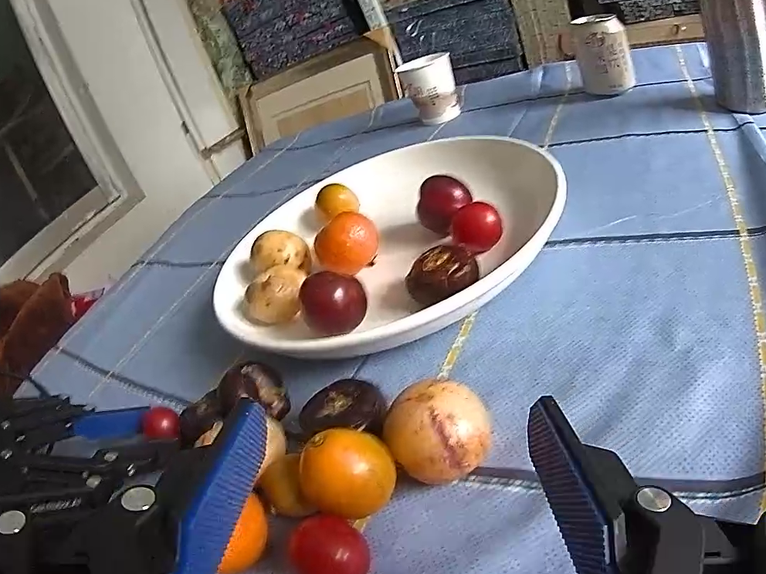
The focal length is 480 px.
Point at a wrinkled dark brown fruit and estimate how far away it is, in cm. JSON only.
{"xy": [441, 270], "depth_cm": 25.6}
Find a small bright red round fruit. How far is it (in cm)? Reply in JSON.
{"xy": [475, 225], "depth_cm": 28.5}
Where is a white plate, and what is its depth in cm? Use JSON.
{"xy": [505, 173], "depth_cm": 35.5}
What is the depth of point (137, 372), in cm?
35.6
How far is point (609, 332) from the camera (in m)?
0.217
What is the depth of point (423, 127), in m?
0.607
